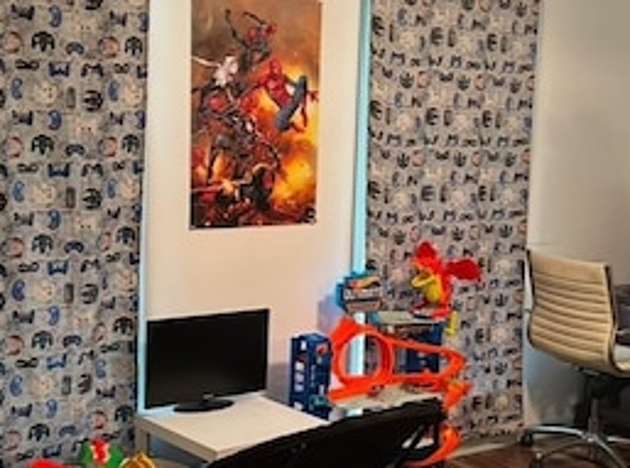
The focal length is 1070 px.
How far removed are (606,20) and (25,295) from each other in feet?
10.6

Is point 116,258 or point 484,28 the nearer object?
point 116,258

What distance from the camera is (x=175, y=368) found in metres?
3.88

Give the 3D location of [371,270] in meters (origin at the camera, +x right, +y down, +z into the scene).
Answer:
(0.24, 0.16, 4.55)

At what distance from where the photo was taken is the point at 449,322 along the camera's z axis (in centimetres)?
468

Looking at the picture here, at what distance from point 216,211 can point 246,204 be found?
5.4 inches

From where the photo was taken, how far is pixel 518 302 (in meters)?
5.10

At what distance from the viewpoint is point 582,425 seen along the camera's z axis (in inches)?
214

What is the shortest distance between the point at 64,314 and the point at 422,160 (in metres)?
1.77

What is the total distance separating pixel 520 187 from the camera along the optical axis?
508 centimetres

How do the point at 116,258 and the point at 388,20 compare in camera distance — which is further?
the point at 388,20

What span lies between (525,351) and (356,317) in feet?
3.85

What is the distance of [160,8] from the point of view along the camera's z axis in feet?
12.8

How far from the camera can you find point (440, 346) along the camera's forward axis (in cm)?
461

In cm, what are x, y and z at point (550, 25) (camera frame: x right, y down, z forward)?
(111, -98, 516)

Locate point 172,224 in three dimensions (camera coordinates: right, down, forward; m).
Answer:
(-0.53, -0.03, 4.02)

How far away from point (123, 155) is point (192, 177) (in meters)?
0.34

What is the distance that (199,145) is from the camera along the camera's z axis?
160 inches

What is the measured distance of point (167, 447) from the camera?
4.06m

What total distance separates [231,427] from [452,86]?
1890 mm
